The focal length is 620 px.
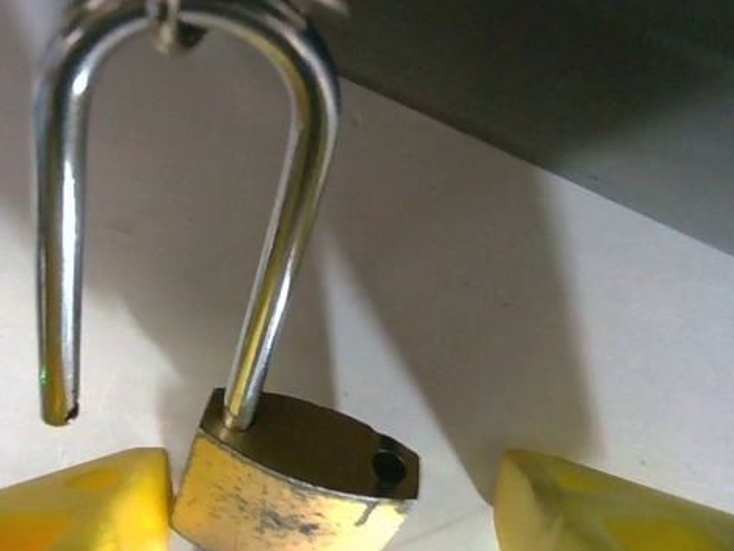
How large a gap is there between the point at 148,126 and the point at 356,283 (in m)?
0.044

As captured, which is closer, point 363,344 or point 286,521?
point 286,521

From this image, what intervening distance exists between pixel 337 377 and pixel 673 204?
5.4 centimetres

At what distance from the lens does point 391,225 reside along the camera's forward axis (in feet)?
0.315

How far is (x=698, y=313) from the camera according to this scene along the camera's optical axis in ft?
0.294

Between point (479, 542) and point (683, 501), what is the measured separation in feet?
0.105

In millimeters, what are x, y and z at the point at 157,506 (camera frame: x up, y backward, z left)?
(-32, -85, 29)

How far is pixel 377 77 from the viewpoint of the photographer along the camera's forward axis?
0.083 metres

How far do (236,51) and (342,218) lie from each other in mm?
33

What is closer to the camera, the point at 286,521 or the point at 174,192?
the point at 286,521

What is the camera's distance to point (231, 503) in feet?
0.255

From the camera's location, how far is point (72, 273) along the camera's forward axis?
6.4cm

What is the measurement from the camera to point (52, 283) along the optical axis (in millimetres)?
63

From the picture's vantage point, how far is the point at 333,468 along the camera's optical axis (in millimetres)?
77

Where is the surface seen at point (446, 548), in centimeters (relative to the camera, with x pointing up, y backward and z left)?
(-4.3, -9.8, -1.2)

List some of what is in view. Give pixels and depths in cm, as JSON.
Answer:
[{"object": "padlock", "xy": [292, 501], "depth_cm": 7.5}]

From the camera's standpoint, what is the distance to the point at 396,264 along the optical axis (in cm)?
9.6
